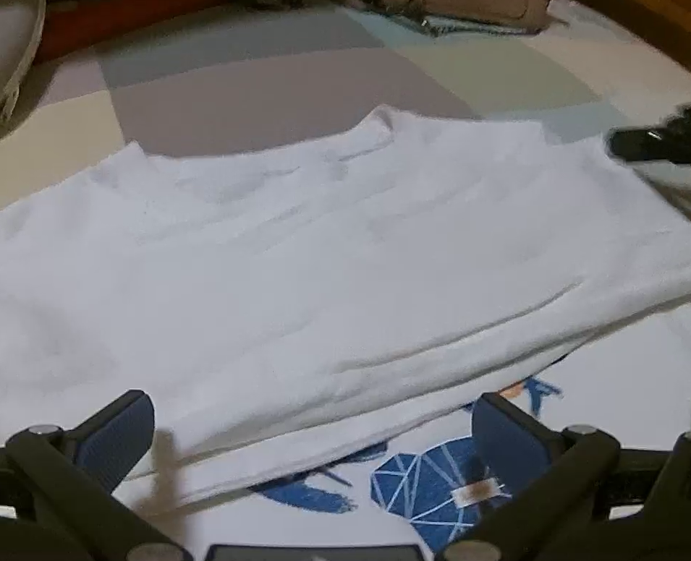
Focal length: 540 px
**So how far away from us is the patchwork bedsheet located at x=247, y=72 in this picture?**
380 mm

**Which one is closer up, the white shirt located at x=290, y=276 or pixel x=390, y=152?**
the white shirt located at x=290, y=276

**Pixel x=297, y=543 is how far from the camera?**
158 mm

